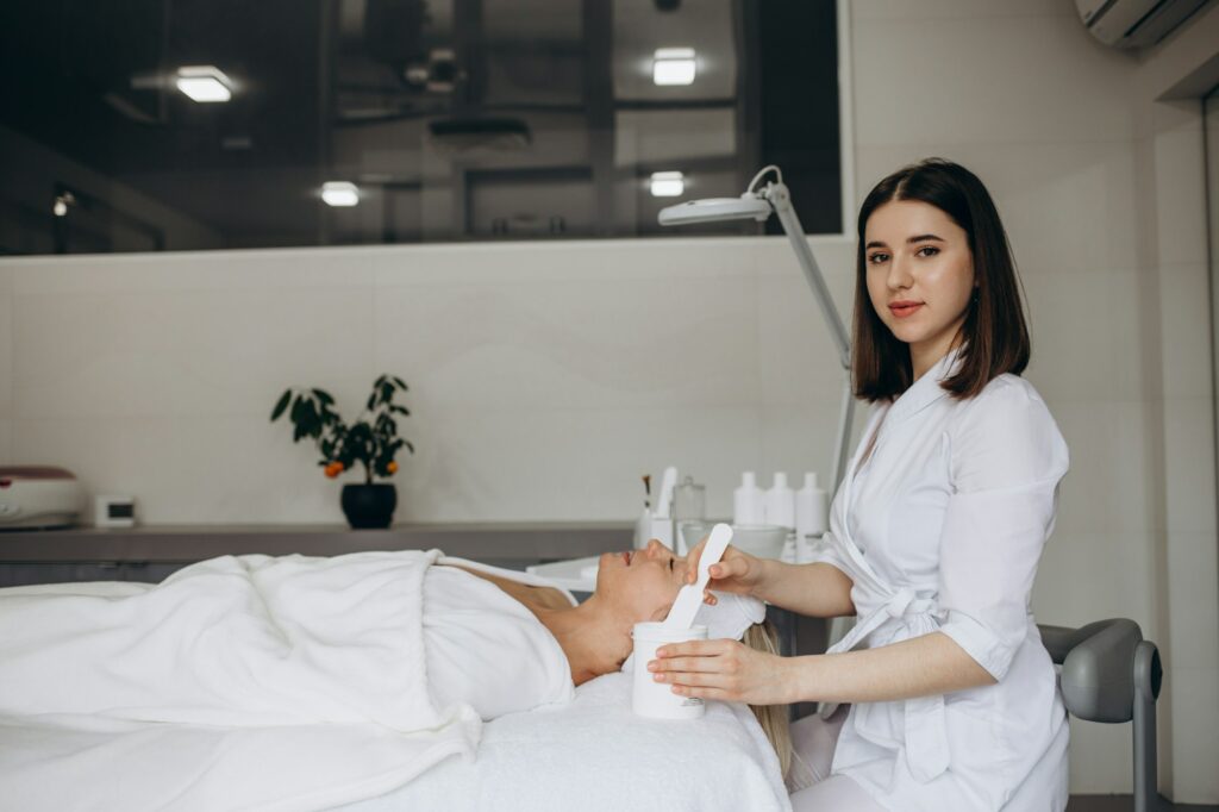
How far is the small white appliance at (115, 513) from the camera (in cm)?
304.3
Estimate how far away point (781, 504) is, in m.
2.291
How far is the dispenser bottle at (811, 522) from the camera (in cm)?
223.8
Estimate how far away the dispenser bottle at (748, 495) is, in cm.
231.6
